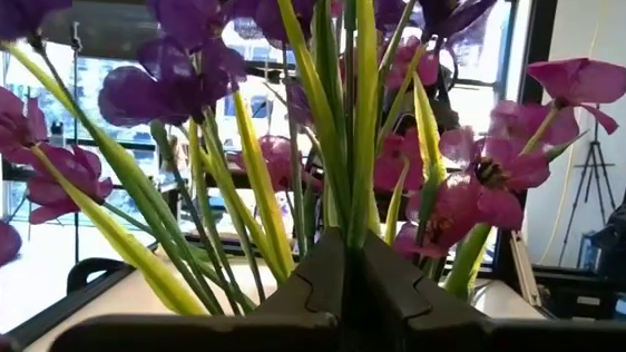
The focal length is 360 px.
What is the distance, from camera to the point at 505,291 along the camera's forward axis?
667 mm

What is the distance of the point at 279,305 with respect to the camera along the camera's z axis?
0.060 meters

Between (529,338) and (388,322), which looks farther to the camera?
(388,322)

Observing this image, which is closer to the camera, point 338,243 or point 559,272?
point 338,243

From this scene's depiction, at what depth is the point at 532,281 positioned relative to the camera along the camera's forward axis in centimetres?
66.5

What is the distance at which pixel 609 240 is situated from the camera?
2.402ft

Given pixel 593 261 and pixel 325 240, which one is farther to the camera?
pixel 593 261

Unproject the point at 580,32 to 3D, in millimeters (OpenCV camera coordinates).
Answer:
(1948, -1041, 2588)

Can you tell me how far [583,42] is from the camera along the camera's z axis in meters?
2.595

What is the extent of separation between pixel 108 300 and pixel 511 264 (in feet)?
2.355

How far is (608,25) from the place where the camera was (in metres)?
2.554

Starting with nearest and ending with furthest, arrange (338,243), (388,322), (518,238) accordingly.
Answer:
(388,322) < (338,243) < (518,238)

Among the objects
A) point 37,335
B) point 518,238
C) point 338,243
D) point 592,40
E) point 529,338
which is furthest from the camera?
point 592,40

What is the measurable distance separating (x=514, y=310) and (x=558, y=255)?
285.2 centimetres

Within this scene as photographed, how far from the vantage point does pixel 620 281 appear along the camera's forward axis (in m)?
0.715

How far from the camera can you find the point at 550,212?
112.61 inches

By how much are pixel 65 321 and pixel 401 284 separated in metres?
0.528

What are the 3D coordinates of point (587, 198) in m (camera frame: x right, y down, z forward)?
(2.173, 0.181, 2.806)

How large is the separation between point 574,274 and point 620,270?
82 millimetres

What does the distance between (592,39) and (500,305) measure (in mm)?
2876

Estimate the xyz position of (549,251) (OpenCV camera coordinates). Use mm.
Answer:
(1930, 613, 2895)

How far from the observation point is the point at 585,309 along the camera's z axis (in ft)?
2.361
